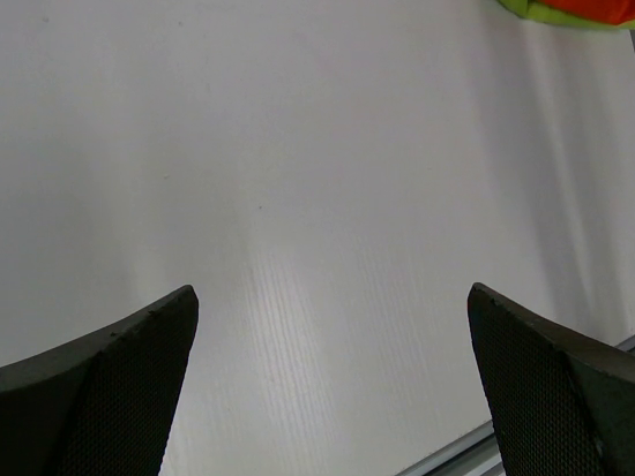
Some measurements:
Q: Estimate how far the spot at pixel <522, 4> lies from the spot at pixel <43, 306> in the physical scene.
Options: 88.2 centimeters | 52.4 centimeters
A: 52.4 centimeters
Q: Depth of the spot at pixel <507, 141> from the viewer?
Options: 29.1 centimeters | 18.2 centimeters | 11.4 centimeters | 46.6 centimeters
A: 46.6 centimeters
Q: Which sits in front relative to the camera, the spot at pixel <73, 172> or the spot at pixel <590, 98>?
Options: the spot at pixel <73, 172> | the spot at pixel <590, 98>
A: the spot at pixel <73, 172>
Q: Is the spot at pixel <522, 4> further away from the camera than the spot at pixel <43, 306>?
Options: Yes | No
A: Yes
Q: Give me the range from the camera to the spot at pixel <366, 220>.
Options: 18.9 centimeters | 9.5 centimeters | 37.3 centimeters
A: 37.3 centimeters
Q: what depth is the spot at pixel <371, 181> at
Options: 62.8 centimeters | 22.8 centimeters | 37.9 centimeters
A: 37.9 centimeters
